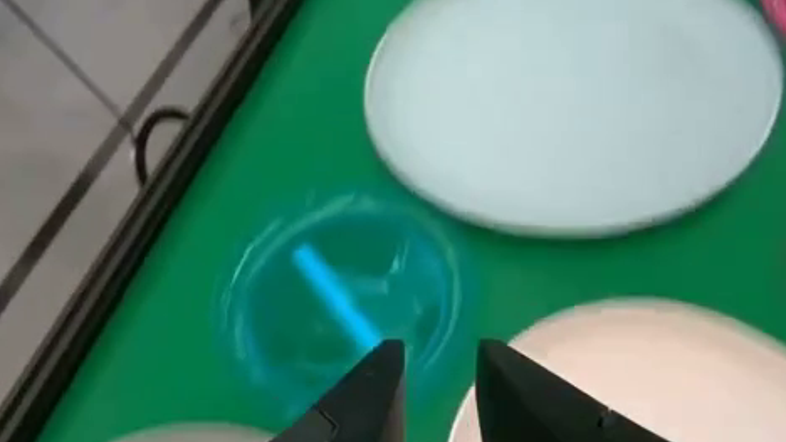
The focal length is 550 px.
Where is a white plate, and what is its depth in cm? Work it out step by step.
Pixel: (575, 88)
Edges: (365, 103), (778, 103)
Span in the image = 778 − 365 = 413 px
Actual span ≈ 26.0 cm
Depth = focal length × actual span ÷ span in the image = 550 × 26.0 ÷ 413 = 34.6 cm
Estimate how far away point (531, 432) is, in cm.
7.7
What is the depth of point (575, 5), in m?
0.413
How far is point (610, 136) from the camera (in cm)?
34.8
